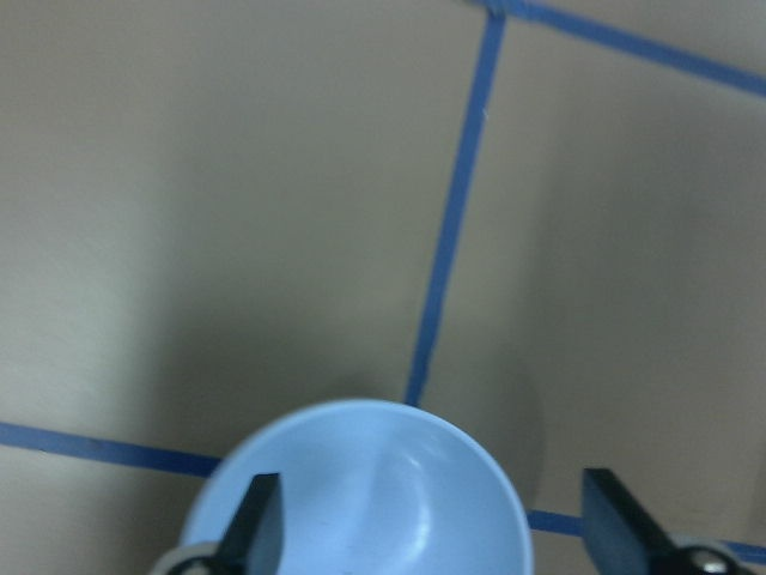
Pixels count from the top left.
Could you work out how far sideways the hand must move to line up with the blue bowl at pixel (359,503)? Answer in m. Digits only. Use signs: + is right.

-0.026

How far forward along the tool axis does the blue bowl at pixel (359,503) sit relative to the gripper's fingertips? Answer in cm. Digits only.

9.9

